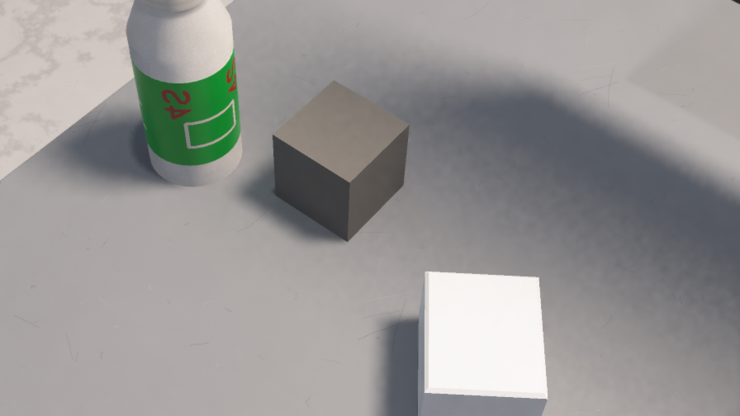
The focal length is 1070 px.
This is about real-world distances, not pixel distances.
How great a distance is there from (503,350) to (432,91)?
0.562 feet

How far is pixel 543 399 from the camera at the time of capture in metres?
0.385

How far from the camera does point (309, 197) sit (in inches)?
18.20

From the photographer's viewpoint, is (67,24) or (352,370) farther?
(67,24)

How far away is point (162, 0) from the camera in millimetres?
403

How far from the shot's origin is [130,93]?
0.515 metres

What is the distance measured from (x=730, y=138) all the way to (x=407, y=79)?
0.519 ft

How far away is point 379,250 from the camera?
18.27 inches

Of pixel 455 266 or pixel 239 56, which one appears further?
pixel 239 56

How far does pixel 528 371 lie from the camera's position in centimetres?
38.9

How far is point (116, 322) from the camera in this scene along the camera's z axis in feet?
1.433

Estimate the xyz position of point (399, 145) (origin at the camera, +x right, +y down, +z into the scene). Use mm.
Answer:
(13, -27, 457)

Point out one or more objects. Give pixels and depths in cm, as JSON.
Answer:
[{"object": "block", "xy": [339, 159], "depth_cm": 44.1}]

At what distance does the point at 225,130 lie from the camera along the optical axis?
0.463 metres

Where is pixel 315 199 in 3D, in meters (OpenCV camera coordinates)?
(-0.024, -0.004, 0.460)

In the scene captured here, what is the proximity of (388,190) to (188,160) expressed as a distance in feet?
0.292

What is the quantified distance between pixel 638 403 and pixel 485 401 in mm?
74

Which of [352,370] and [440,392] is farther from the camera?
[352,370]
